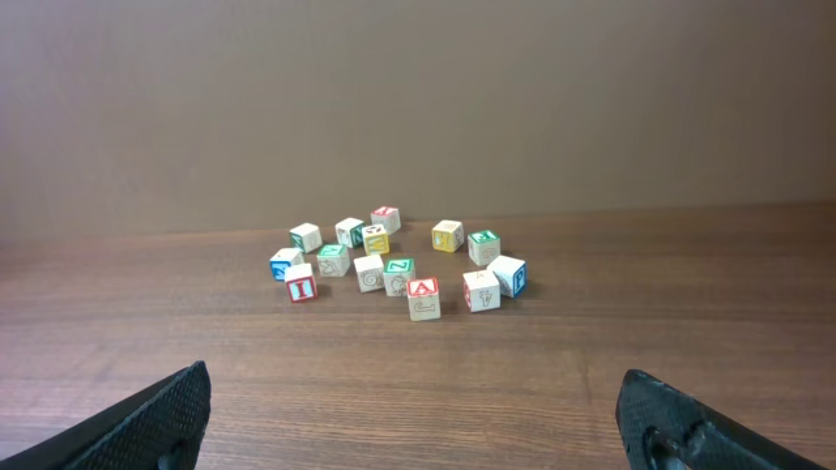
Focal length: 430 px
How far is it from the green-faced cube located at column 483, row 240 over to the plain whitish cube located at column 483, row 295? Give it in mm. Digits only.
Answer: 97
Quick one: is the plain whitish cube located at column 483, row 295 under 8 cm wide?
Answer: Yes
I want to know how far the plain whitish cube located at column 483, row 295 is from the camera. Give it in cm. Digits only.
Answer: 41.6
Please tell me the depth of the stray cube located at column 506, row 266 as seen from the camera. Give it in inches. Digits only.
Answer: 17.3
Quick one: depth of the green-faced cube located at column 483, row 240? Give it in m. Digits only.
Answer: 0.497
